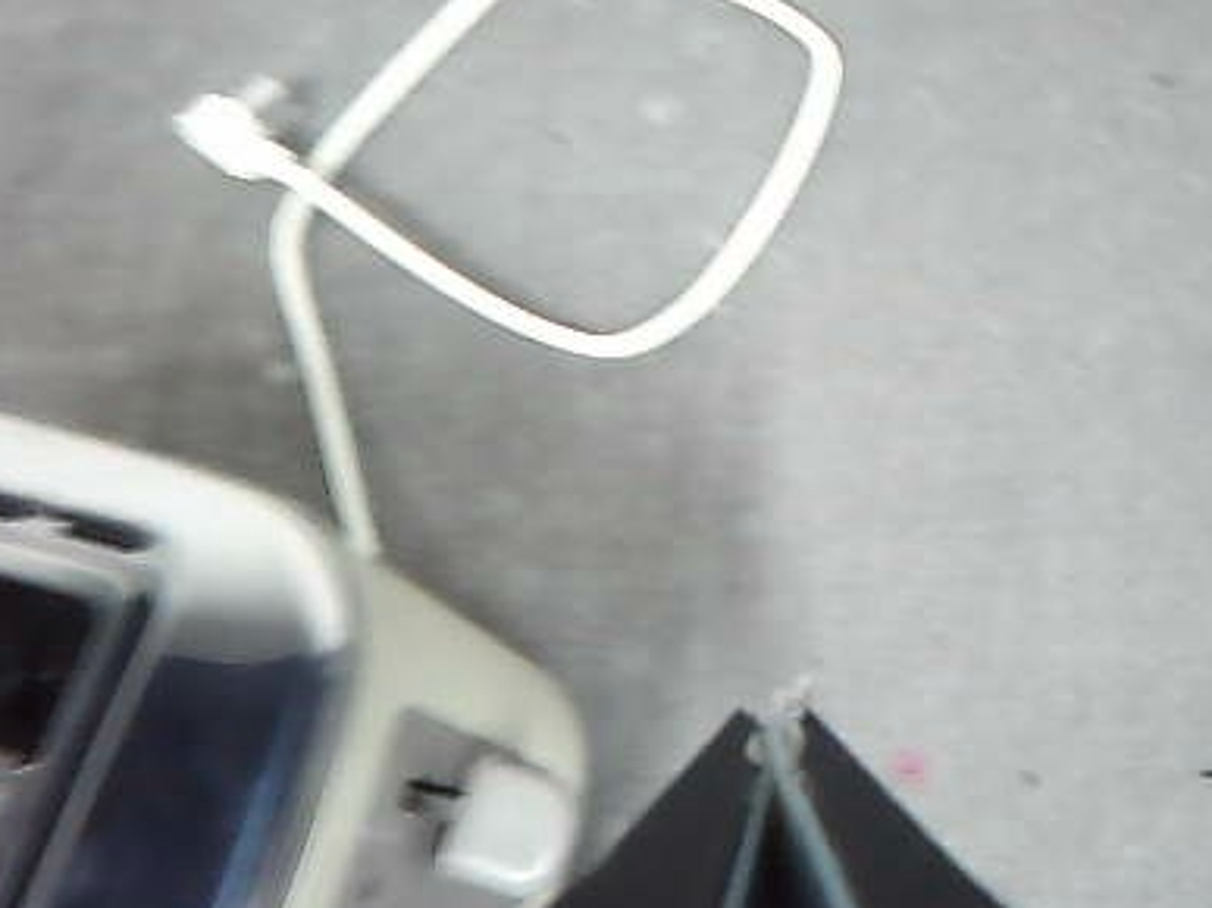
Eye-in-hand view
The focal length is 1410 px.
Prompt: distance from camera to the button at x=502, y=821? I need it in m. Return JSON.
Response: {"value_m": 0.302}

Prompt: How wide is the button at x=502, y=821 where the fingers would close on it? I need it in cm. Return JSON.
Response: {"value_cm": 2.8}

